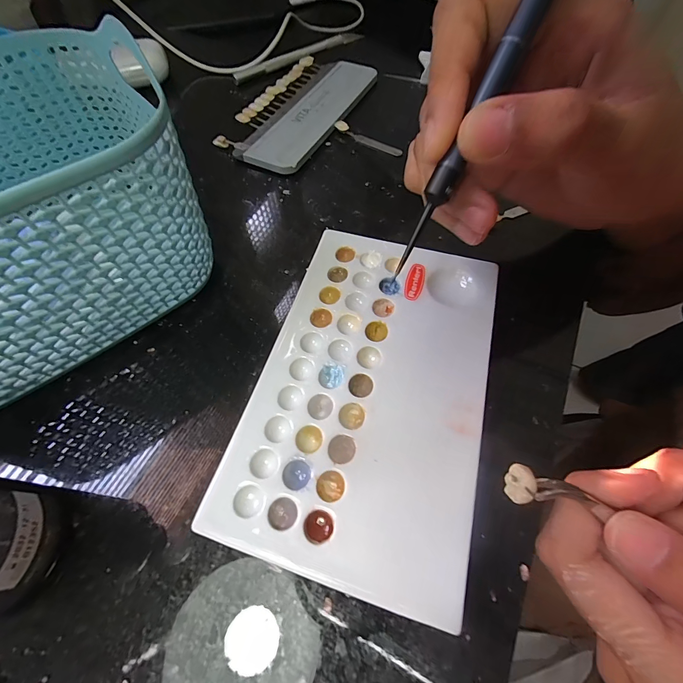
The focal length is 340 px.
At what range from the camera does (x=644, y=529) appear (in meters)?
0.10

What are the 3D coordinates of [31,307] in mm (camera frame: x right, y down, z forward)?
(-111, -12, 121)

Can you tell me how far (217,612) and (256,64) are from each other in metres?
0.38

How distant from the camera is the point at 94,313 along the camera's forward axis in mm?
141

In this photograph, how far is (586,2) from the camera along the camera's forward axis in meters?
0.10

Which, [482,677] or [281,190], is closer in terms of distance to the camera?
[482,677]

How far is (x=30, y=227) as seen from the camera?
0.345ft

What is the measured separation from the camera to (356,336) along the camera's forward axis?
0.16m

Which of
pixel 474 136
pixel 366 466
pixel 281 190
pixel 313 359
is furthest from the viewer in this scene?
pixel 281 190

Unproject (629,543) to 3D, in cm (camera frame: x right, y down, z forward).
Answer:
(8.6, 6.0, 10.2)

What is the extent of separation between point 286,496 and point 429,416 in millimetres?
63

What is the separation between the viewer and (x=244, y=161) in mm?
237

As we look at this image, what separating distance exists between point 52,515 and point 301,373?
3.98 inches

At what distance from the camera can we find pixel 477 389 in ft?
0.47

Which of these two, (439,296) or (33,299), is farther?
(439,296)

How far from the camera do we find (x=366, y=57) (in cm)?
45.0

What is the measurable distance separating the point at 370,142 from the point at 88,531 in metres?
0.27

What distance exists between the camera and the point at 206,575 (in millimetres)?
121

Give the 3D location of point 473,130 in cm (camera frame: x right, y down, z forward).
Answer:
(3.9, -6.2, 10.0)

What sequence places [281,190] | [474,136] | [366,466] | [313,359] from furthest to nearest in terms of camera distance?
[281,190]
[313,359]
[366,466]
[474,136]

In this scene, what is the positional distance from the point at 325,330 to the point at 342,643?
0.11m

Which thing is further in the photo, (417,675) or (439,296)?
(439,296)

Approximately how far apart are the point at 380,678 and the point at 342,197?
0.23m
